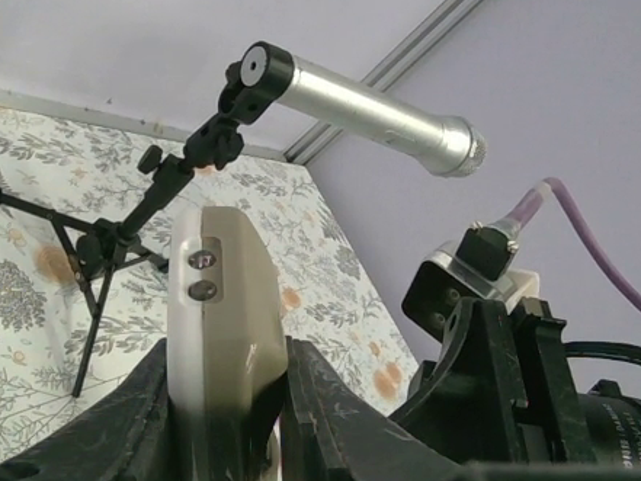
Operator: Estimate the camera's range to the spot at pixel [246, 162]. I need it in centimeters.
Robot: 85.6 centimeters.
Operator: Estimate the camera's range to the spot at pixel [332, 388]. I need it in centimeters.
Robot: 10.9 centimeters.
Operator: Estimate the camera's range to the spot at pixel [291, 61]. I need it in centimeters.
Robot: 38.6 centimeters.
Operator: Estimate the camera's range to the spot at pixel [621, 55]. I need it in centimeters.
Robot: 77.3 centimeters.
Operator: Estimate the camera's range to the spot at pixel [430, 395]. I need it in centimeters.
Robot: 22.2 centimeters.
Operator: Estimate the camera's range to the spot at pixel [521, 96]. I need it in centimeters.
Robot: 83.2 centimeters.
